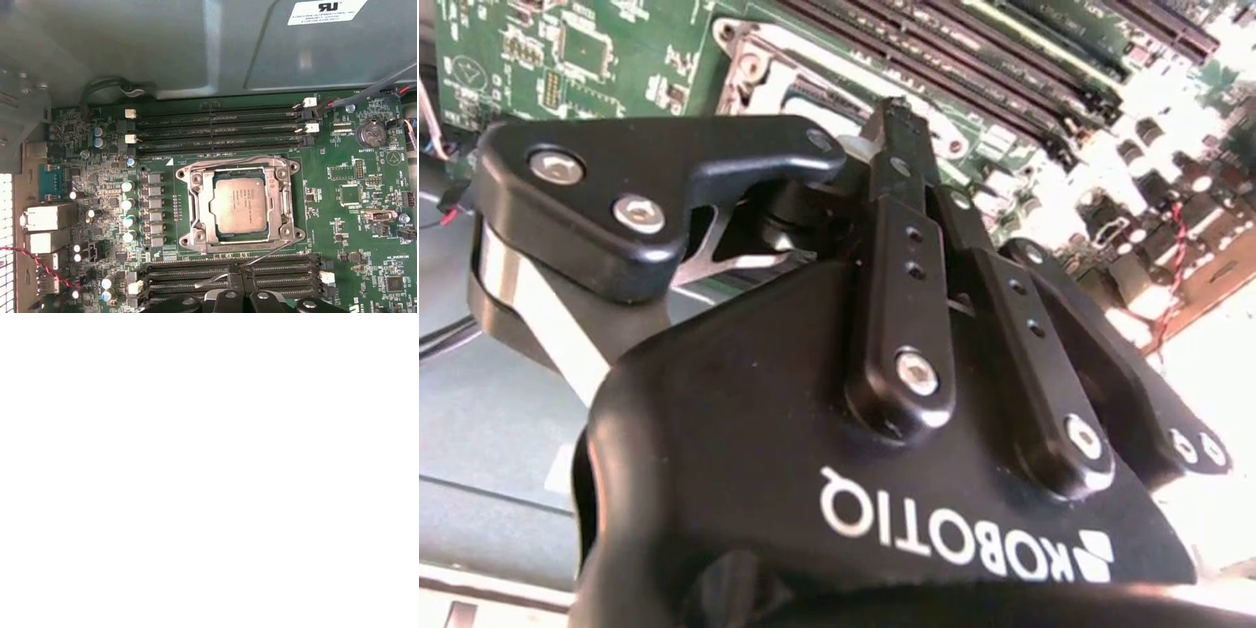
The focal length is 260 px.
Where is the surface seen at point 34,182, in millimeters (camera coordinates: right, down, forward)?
(-140, 18, 206)

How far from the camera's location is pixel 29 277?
0.195 m

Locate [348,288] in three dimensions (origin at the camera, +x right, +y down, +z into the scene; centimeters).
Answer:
(11.4, 10.5, 20.8)

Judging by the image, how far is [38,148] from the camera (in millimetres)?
197

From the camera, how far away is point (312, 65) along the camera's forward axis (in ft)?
0.560

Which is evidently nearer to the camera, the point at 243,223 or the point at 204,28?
the point at 204,28

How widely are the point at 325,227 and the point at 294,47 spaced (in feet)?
0.473

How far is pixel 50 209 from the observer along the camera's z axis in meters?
0.191

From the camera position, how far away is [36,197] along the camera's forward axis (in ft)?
0.679

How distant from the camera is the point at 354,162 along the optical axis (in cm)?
21.3

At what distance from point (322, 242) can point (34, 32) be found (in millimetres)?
235

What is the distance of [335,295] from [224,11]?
0.727 ft

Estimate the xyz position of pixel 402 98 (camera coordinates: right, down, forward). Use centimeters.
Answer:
(16.4, -5.2, 21.5)

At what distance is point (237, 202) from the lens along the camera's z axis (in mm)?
207

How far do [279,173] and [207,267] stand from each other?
97 mm

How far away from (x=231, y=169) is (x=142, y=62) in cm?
10.3

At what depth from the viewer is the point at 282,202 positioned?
8.21 inches

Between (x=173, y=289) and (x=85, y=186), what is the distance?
0.374ft

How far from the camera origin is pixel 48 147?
0.199 meters

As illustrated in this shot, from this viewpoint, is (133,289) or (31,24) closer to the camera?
(31,24)

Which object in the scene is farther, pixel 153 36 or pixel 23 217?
pixel 23 217
